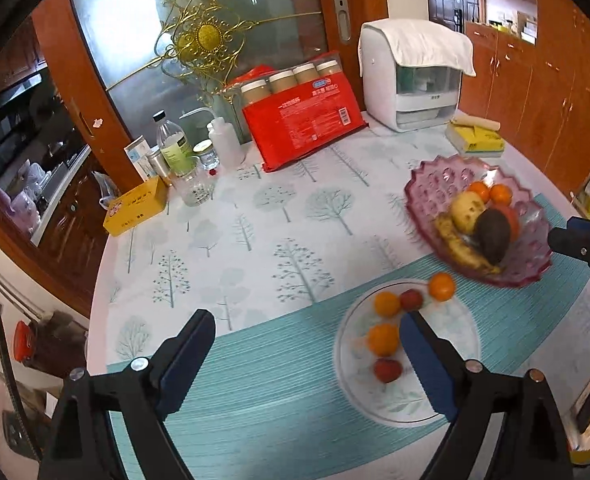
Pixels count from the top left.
Is pixel column 265, row 254 located more distant from the camera compared to pixel column 331, row 48? no
At what distance from the camera does pixel column 420, row 191 appear in cm? A rough figure will do. 37 centimetres
depth of pixel column 312, row 381
I need it in cm. A rough figure will do. 28 centimetres
Are the camera and pixel column 187, row 436 separated by more than 10 centimetres? yes
